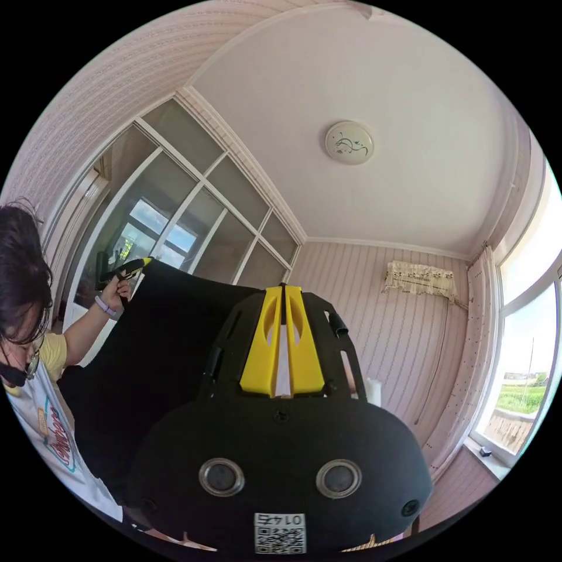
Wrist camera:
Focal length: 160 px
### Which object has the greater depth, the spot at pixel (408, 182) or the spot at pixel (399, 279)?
spot at pixel (399, 279)

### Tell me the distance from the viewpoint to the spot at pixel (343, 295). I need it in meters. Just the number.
2.61

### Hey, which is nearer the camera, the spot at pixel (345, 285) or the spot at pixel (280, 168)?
spot at pixel (280, 168)

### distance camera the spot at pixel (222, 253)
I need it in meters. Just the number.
2.12

